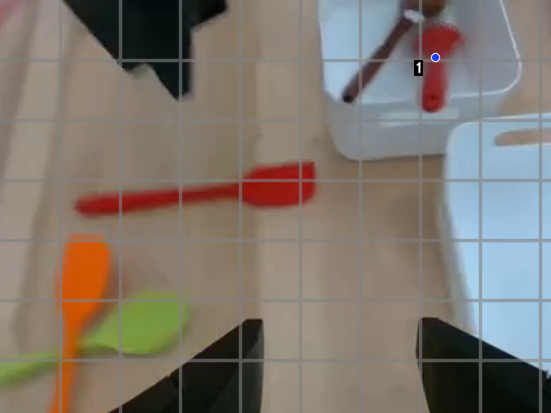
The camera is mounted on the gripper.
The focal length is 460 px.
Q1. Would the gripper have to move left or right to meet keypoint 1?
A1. right

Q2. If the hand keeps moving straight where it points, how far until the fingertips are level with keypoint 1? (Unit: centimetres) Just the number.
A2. 34.6

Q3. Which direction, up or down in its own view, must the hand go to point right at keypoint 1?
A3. up

